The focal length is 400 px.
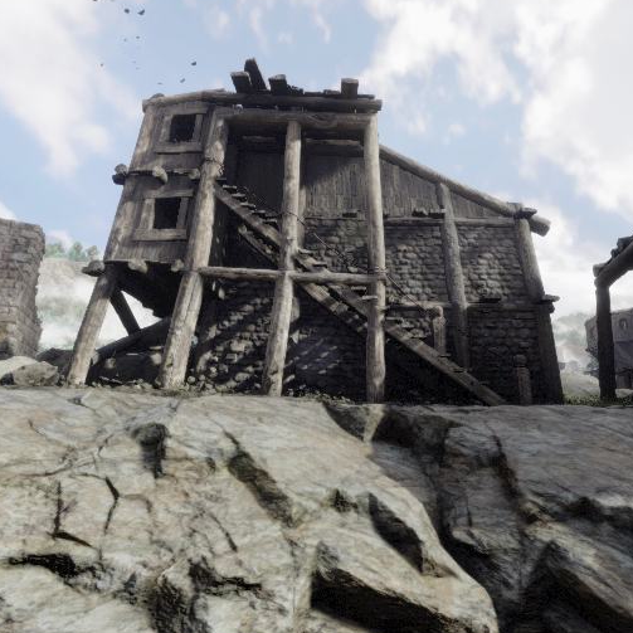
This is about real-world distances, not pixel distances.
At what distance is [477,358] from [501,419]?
4816 mm

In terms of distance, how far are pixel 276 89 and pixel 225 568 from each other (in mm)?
11303

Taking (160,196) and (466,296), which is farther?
(466,296)

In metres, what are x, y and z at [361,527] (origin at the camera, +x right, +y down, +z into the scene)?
(0.56, 2.53, 5.07)

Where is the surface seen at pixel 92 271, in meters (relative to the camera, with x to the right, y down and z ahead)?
(-5.47, -1.16, 10.13)

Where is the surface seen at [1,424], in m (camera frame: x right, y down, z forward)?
(-3.75, 1.27, 5.15)

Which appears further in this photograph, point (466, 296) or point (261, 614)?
point (466, 296)

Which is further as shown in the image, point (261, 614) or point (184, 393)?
point (184, 393)

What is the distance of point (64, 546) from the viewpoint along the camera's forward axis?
13.6ft

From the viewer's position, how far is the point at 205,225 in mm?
10565

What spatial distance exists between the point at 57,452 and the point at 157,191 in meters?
7.93

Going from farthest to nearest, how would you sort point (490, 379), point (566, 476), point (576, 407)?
point (490, 379) > point (576, 407) > point (566, 476)

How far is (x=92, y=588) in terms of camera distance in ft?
13.3

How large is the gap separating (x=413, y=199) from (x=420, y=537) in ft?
35.0

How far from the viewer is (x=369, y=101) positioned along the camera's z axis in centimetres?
1121

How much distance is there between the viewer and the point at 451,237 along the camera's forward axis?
12436 millimetres

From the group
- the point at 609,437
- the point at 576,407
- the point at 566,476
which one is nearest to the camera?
the point at 566,476

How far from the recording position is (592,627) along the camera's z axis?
14.4 feet

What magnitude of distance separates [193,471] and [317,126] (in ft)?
32.3

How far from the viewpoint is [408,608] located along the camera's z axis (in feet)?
14.5

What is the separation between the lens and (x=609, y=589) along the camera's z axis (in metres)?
4.17

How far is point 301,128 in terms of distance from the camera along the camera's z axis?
1155 cm

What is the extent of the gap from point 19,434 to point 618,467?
24.9 feet
